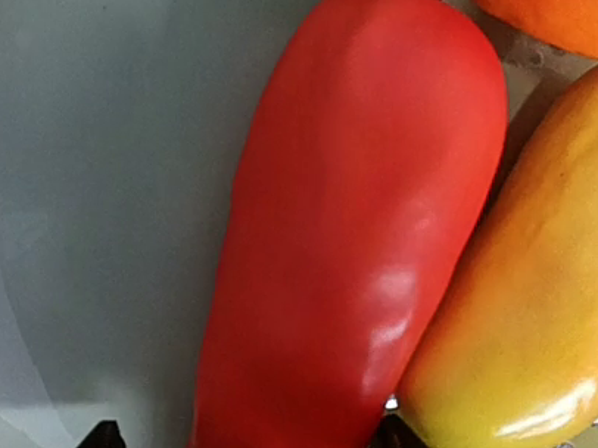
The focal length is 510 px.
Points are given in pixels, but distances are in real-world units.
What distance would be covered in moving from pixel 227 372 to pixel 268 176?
0.112 feet

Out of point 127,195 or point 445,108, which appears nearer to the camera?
point 445,108

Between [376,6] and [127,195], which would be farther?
[127,195]

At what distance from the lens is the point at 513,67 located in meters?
0.113

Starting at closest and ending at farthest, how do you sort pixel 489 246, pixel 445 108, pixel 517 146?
pixel 445 108, pixel 489 246, pixel 517 146

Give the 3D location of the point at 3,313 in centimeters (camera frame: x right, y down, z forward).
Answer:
(-6.1, 2.0, 9.3)

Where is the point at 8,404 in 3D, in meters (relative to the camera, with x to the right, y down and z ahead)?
(-0.064, 0.043, 0.097)

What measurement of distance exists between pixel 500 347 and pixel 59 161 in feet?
0.294

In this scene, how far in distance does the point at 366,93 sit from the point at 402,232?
0.020 m

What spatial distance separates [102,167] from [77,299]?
0.093 feet

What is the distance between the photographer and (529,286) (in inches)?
3.37

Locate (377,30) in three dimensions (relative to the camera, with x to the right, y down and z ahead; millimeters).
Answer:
(12, -27, 68)

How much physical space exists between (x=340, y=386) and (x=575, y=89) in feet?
0.254

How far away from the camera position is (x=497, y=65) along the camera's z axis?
0.073 metres

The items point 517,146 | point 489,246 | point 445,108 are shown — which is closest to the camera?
point 445,108

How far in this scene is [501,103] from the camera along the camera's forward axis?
7.3 centimetres

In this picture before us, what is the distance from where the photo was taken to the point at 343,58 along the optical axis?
70mm

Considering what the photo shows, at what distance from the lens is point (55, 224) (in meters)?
0.093

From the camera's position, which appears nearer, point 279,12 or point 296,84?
point 296,84

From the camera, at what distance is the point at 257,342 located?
8.0 centimetres

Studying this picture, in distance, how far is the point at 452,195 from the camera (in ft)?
0.231

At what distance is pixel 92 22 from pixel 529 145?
9.4 centimetres

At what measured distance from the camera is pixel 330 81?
0.070 metres
